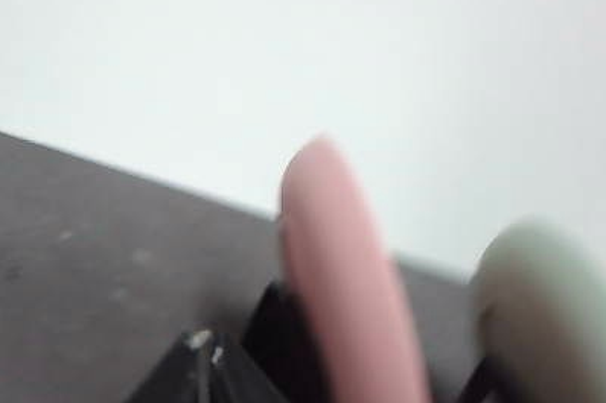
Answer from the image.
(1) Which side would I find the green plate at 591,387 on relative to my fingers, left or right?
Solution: The green plate at 591,387? right.
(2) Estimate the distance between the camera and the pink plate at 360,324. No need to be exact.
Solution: Maybe 0.28 m.
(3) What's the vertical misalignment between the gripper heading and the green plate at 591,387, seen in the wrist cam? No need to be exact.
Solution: Go 0.13 m down.
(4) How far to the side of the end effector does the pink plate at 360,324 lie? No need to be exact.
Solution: Around 0.06 m right.
